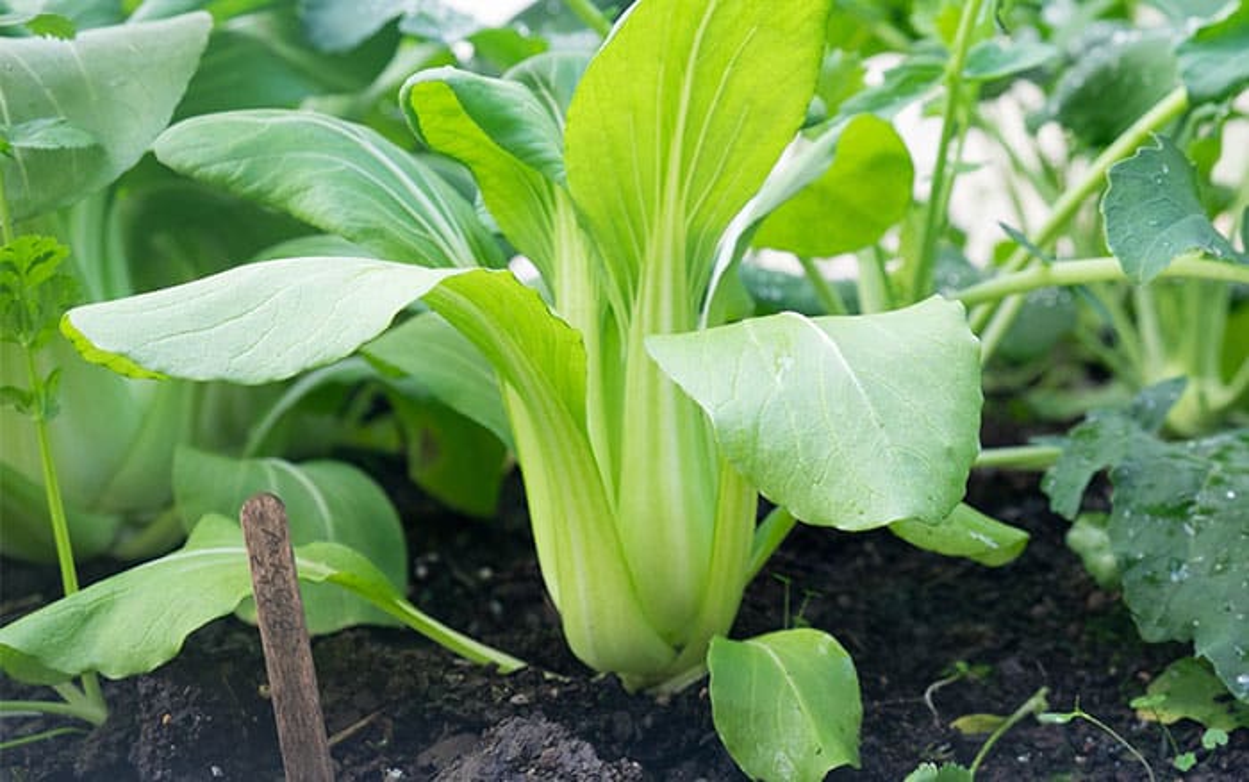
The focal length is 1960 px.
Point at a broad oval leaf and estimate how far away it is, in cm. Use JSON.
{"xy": [250, 318], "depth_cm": 54.5}
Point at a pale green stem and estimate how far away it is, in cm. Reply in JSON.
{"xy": [57, 515], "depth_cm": 64.4}
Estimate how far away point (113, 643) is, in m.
0.60
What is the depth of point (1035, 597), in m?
0.79
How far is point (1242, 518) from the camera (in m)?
0.68
